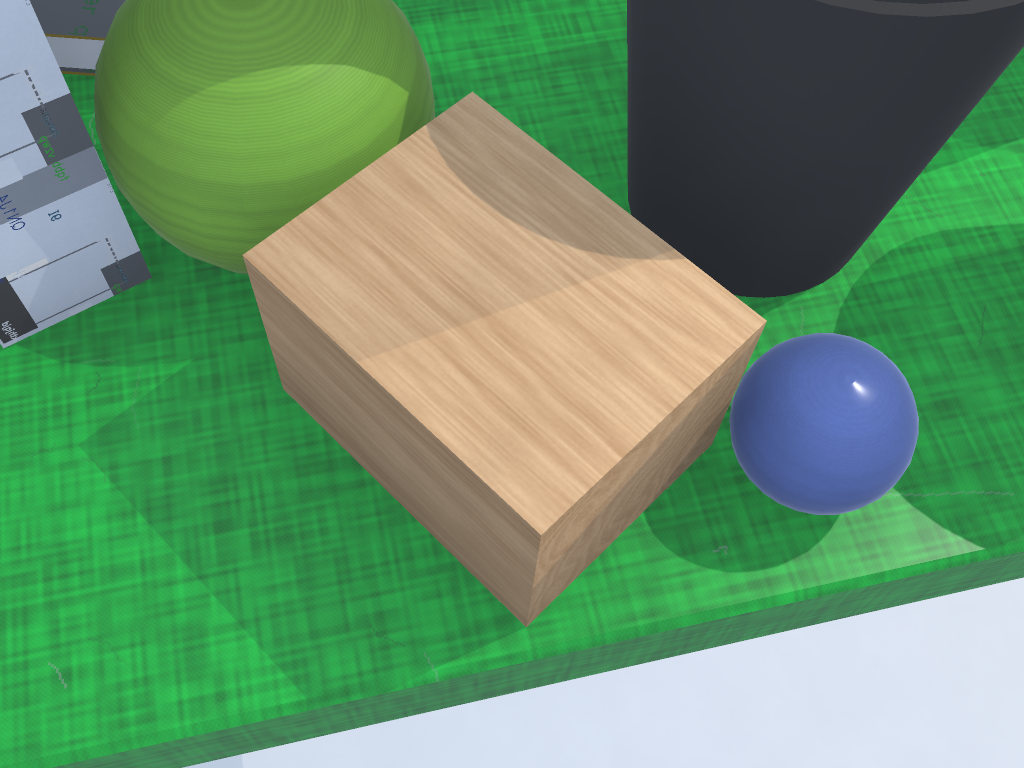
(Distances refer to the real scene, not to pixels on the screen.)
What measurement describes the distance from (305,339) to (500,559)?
0.059 metres

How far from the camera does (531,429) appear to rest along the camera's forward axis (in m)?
0.198

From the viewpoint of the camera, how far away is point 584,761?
1.056 meters

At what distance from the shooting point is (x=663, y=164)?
0.250 metres

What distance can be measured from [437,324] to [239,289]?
87mm

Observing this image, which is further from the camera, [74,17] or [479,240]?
[74,17]

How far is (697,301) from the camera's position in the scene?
0.213 m

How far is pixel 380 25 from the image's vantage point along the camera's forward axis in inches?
9.30

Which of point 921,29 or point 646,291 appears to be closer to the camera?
point 921,29

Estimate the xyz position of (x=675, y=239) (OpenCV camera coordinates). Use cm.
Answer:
(4.1, -3.6, 27.1)

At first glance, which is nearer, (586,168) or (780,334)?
(780,334)

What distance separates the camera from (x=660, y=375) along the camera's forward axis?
205mm

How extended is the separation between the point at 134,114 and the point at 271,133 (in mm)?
30

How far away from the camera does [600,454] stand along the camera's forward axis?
0.196 m

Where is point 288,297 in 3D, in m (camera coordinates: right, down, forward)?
(-0.043, -0.017, 0.210)

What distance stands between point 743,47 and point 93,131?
0.185 metres

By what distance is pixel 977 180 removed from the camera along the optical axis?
0.990 feet
